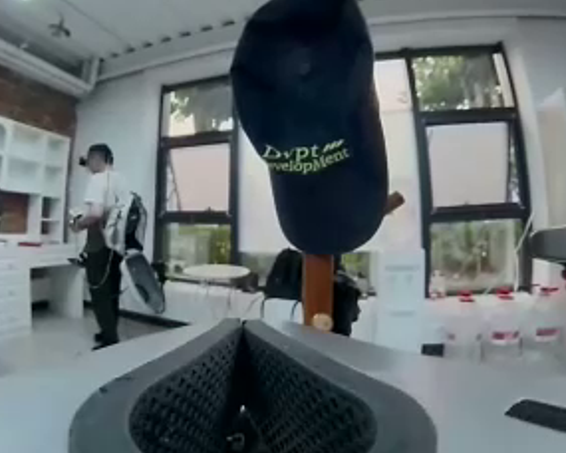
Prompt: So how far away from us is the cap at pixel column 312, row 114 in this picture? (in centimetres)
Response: about 25.6 centimetres

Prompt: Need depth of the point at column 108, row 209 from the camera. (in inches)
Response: about 72.0 inches

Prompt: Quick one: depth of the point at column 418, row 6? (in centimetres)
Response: about 205.4 centimetres

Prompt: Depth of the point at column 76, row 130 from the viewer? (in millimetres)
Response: about 2980 millimetres

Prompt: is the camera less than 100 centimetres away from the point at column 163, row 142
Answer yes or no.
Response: no

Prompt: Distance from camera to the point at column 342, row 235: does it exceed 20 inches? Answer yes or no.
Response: no

